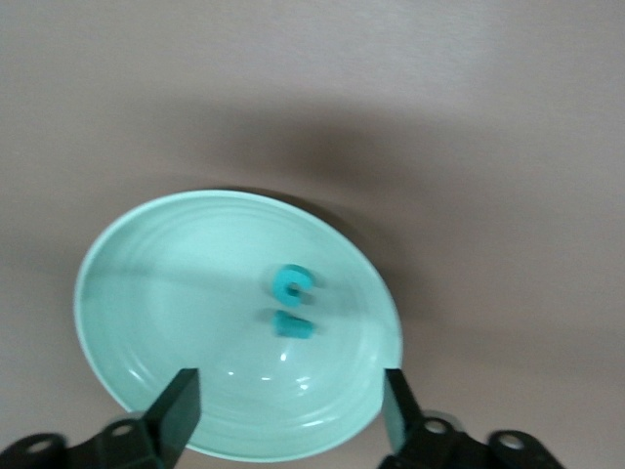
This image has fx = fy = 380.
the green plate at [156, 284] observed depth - 24.2 cm
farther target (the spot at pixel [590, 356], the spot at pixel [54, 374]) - the spot at pixel [54, 374]
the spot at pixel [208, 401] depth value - 27.2 cm
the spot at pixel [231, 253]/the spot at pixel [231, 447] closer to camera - the spot at pixel [231, 253]
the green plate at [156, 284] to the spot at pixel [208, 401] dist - 9.6 cm
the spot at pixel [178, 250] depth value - 23.0 cm
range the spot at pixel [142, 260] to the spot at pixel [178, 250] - 2.4 cm
